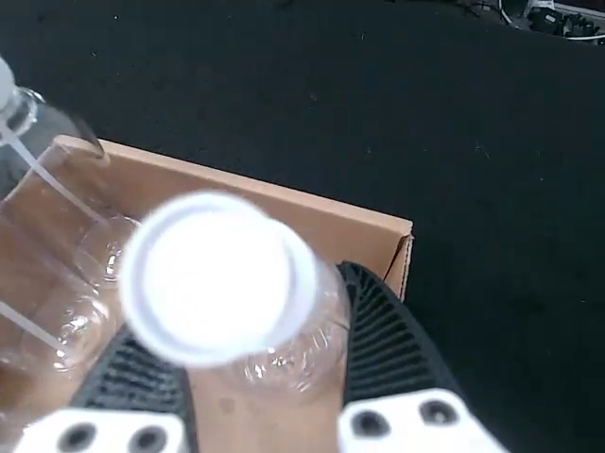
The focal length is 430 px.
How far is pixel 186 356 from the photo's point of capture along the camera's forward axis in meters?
0.07

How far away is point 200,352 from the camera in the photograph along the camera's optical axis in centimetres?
7.4

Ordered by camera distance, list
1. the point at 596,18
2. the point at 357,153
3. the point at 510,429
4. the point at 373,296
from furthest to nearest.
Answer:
1. the point at 596,18
2. the point at 357,153
3. the point at 510,429
4. the point at 373,296

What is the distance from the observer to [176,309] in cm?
7.5

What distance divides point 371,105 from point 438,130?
0.136 feet

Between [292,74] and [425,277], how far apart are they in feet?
0.49

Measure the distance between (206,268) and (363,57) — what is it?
0.23 m

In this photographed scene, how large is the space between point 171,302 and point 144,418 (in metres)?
0.02

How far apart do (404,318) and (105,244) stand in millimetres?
161

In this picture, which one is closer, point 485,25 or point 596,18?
point 485,25

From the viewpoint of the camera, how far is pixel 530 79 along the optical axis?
257mm

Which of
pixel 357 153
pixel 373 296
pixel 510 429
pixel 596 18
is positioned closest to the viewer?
pixel 373 296

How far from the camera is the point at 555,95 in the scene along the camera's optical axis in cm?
25.0

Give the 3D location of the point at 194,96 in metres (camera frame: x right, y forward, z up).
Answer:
(-0.062, 0.261, 0.075)

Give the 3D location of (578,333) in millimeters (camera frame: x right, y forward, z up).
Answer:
(122, 186, -49)

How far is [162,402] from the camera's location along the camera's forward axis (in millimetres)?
83

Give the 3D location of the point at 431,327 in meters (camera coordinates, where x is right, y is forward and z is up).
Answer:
(0.060, 0.191, -0.048)

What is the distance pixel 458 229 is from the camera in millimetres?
213

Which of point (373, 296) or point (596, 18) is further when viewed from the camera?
point (596, 18)

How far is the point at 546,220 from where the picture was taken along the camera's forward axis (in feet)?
0.70

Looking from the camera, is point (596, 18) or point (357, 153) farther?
point (596, 18)

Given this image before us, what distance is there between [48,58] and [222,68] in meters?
0.12

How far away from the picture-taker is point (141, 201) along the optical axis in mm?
199
